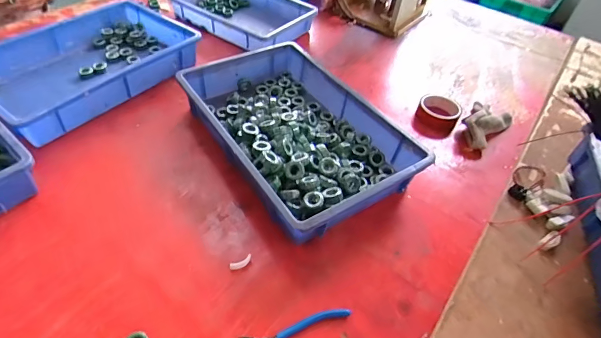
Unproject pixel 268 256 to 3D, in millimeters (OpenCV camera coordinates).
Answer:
(-51, 134, 554)

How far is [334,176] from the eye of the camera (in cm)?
60.3

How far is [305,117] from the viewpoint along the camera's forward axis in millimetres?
700

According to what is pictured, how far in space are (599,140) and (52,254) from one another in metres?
0.88

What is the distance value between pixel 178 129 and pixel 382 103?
463 millimetres

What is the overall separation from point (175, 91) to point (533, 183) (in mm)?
729

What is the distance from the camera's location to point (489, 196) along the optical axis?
67.8cm

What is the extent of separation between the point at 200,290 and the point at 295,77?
0.53 metres

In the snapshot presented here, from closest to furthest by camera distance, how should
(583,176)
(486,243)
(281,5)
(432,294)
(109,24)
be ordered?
(432,294) < (486,243) < (583,176) < (109,24) < (281,5)

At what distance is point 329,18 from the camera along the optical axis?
1.16 metres

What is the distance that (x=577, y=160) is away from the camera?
68.8 centimetres

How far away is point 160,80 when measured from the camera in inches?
31.42

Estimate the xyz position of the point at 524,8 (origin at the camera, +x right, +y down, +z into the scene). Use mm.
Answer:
(1255, -904, 2105)

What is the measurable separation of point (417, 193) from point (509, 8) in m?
2.12

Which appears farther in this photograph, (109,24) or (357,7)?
(357,7)

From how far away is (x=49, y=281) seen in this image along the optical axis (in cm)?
47.9

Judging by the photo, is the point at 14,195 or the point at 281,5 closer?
the point at 14,195

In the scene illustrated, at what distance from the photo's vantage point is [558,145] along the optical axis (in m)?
0.77

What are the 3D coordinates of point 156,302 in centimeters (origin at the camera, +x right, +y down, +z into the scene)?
(-19.4, 17.8, 47.7)

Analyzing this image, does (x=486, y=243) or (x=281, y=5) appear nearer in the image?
(x=486, y=243)

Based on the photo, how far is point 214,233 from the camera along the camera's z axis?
21.93 inches

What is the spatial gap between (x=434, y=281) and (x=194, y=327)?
346 mm

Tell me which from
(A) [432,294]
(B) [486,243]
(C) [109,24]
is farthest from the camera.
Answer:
(C) [109,24]
